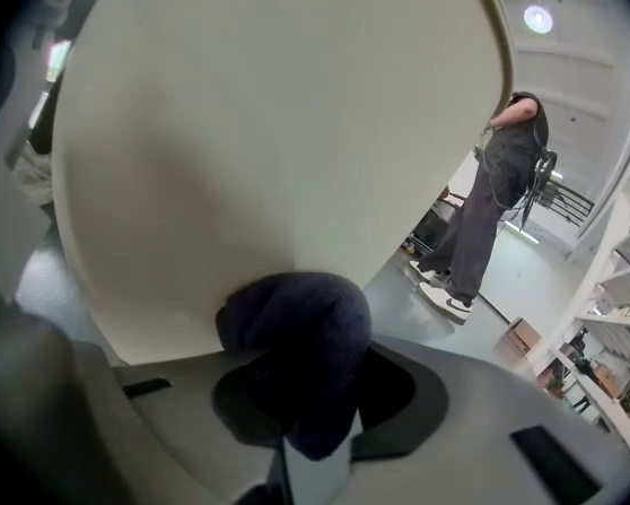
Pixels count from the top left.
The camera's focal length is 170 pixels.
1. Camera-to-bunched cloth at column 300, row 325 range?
Roughly 8.9 cm.
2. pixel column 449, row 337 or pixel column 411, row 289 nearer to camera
Pixel column 449, row 337.
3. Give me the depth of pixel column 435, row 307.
Roughly 68.8 cm.
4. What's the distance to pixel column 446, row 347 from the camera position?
Roughly 43.7 cm.
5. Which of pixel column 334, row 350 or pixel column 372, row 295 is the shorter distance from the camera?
Pixel column 334, row 350.
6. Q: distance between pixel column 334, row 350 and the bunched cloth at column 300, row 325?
Roughly 2.3 cm.
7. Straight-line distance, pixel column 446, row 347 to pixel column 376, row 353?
Roughly 61.2 cm.
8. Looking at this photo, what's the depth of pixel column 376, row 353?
Roughly 7.3 cm.
